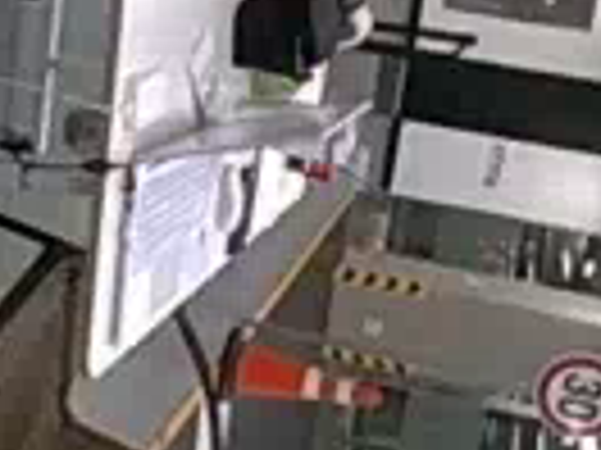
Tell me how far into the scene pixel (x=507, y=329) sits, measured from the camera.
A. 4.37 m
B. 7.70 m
B
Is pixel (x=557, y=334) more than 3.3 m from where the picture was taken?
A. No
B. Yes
B
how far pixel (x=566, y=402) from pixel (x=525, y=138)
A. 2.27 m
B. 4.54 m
B
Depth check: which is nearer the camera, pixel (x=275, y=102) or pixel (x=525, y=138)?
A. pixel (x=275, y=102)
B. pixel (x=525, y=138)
A
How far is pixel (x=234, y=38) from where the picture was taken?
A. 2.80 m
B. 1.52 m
B
